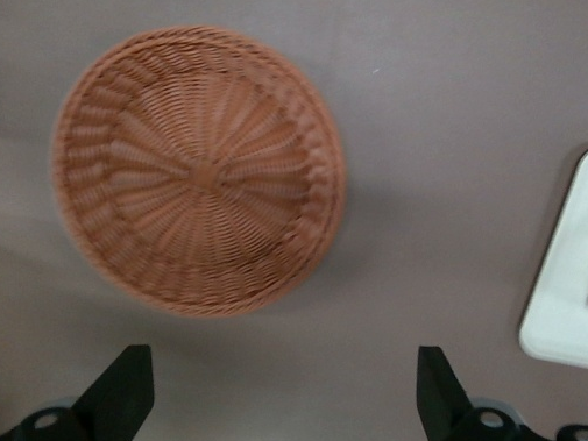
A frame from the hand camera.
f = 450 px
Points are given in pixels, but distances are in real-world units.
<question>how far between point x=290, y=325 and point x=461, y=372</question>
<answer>Around 222 millimeters.</answer>
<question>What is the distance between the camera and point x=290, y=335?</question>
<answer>552 millimeters or so.</answer>
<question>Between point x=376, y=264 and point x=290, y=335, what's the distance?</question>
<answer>Roughly 137 millimeters.</answer>
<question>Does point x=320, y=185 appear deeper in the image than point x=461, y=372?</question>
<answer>no</answer>
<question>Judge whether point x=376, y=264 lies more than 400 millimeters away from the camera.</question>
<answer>yes</answer>
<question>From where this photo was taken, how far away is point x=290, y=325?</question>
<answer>Somewhere near 548 millimeters.</answer>
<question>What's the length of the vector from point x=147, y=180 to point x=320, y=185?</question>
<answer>Best guess: 189 millimeters.</answer>
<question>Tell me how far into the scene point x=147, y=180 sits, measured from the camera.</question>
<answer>Somewhere near 499 millimeters.</answer>
